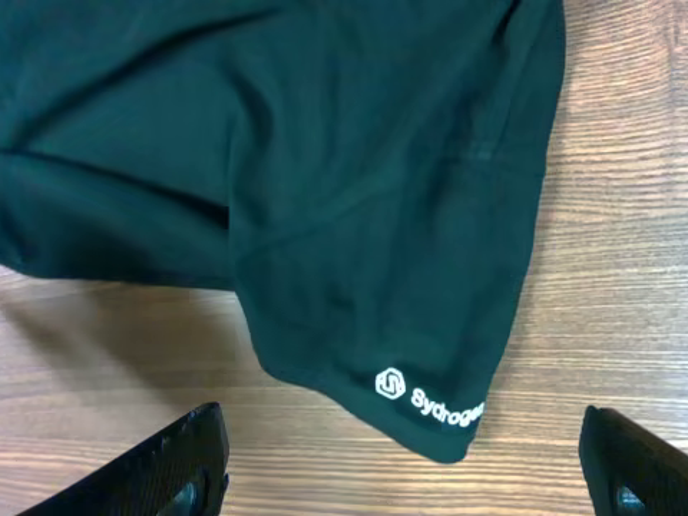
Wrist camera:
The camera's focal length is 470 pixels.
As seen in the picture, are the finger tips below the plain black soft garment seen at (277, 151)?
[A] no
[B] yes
[B]
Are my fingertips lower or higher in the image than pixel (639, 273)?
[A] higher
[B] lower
[B]
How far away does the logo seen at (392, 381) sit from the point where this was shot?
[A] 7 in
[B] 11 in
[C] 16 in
[B]
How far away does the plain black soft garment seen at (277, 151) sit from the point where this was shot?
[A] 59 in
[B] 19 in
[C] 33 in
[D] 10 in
[D]
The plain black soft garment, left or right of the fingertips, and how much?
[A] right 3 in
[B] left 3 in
[B]
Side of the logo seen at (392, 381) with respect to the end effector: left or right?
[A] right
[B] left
[B]
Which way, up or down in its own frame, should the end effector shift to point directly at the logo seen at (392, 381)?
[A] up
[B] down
[B]
